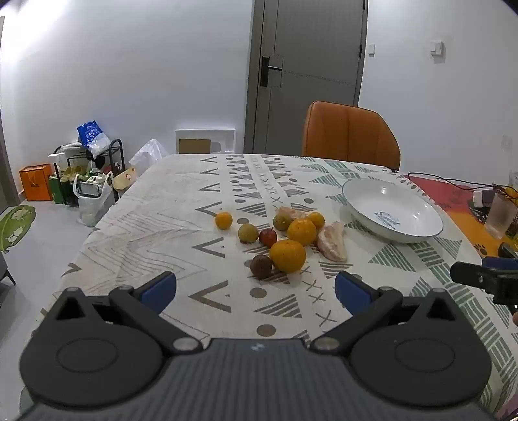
How about the dark brown fruit at (261, 263), does it exceed 1 cm across? (Y/N)
Answer:
Y.
How far does the white plate lie from the point of view of this shot? Roughly is fine.
Answer:
Around 43 cm.
Along the viewing direction, how far away is the dark brown fruit at (261, 263)? Roughly is fine.
Answer:
Around 27 cm.
